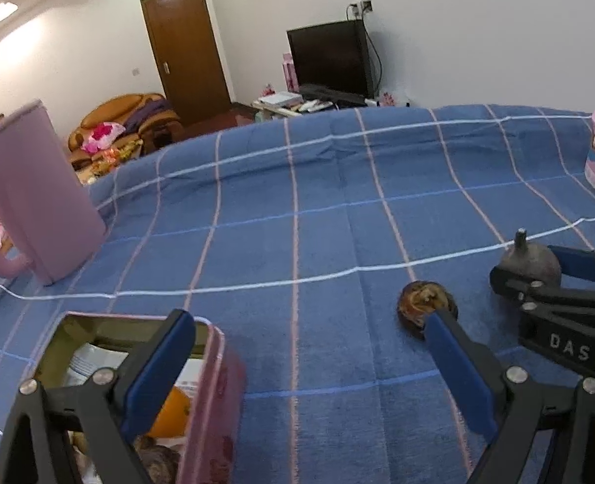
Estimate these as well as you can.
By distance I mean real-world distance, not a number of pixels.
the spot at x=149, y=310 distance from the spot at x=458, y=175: 1.1 feet
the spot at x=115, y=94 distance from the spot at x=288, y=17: 8.8 feet
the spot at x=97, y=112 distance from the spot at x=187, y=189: 12.3 feet
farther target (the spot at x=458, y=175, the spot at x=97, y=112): the spot at x=97, y=112
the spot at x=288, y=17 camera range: 6.1 feet
